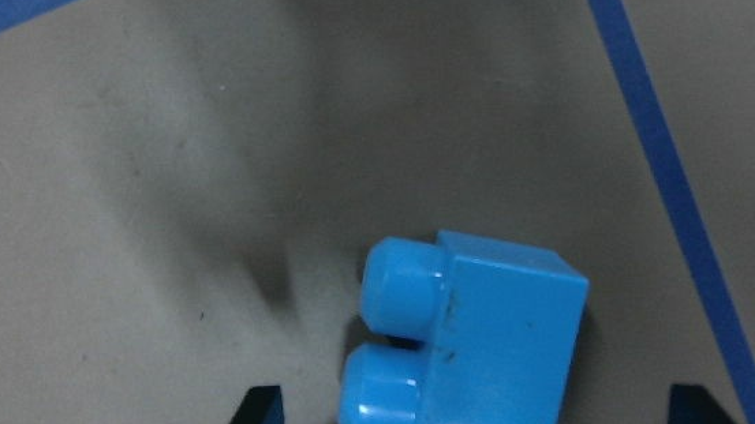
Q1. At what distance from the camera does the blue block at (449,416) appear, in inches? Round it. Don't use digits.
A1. Seven inches.

